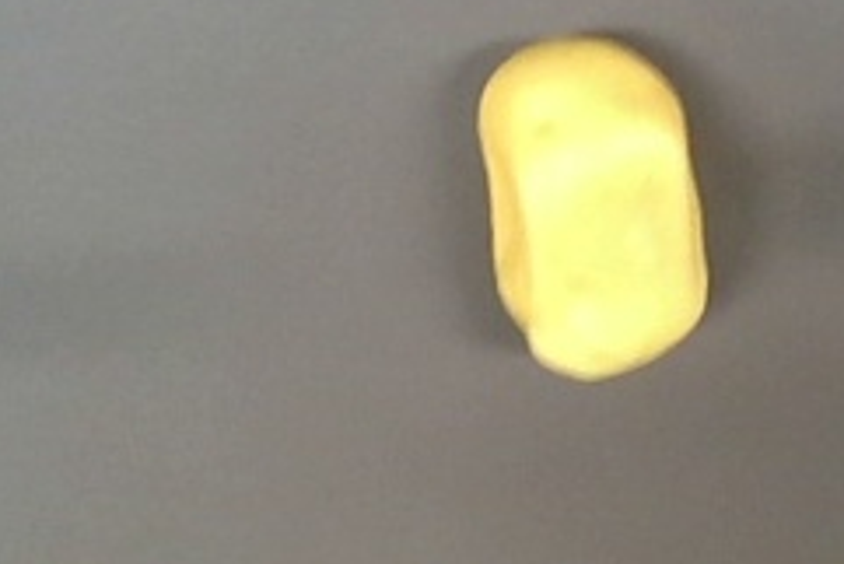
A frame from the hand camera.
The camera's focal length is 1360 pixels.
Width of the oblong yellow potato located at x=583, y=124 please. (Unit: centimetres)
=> 5.4
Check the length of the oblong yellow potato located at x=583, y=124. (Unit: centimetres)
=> 8.9
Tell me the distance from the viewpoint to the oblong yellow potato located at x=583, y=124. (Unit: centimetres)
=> 35.1
